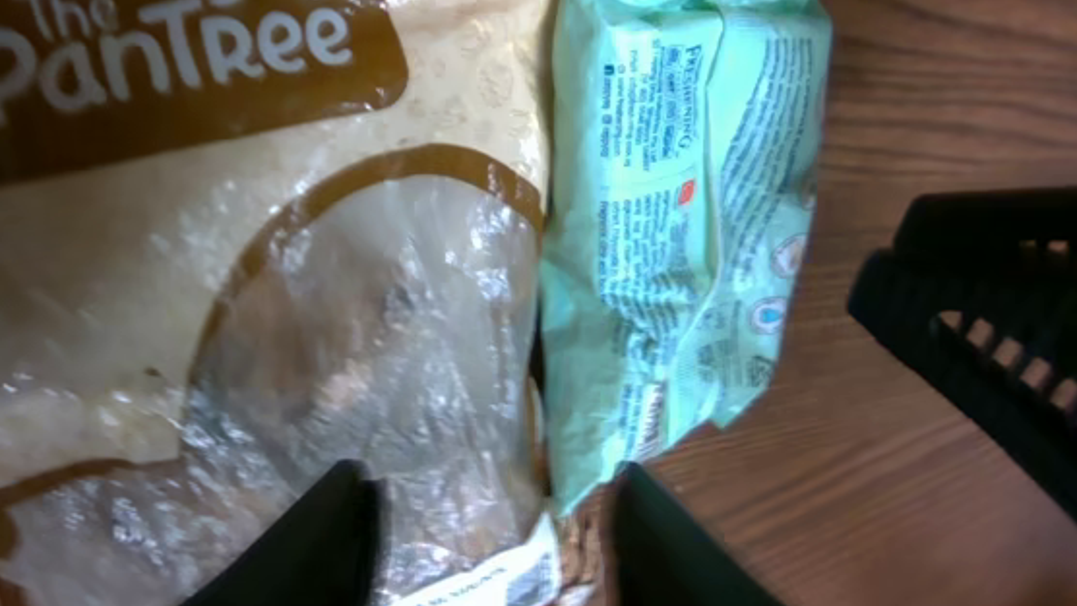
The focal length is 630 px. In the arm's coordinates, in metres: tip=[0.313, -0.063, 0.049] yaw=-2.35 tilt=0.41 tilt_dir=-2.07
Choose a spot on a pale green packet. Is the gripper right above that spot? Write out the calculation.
Pale green packet: at (690, 64)
Spot straight below the gripper: (373, 332)
Error right in the image ≈ 0.056 m
Error up in the image ≈ 0.061 m
Image right, in the arm's axes = (cos(yaw), sin(yaw)) = (cos(-2.35), sin(-2.35)) = (-0.703, -0.711)
Image up, in the arm's axes = (-sin(yaw), cos(yaw)) = (0.711, -0.703)
Move = error right × image right + error up × image up = 0.056 × (-0.703, -0.711) + 0.061 × (0.711, -0.703) = (0.004, -0.083) m
Target = tip + move = (0.313, -0.063) + (0.004, -0.083) = (0.317, -0.146) m
Distance to move = √(0.004² + (-0.083)²) = 0.083 m
Lined up (within 0.02 m)? 0.083 ≥ 0.02, so no
